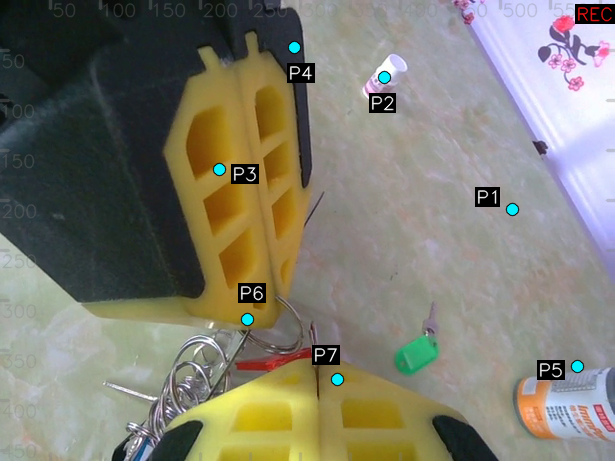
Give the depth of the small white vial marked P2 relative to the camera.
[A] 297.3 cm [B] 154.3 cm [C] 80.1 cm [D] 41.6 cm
[D] 41.6 cm
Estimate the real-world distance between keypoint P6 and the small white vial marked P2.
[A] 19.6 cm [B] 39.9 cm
[B] 39.9 cm
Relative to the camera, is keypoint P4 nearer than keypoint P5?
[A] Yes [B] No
[A] Yes
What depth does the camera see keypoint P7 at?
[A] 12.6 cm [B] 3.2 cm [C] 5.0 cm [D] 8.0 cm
[D] 8.0 cm
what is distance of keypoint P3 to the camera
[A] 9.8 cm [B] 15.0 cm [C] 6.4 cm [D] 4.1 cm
[C] 6.4 cm
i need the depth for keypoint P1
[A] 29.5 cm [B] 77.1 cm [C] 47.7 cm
[C] 47.7 cm
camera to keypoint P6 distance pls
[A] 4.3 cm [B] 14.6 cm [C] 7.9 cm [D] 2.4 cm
[C] 7.9 cm
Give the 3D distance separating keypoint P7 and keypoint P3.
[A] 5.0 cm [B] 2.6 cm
[A] 5.0 cm
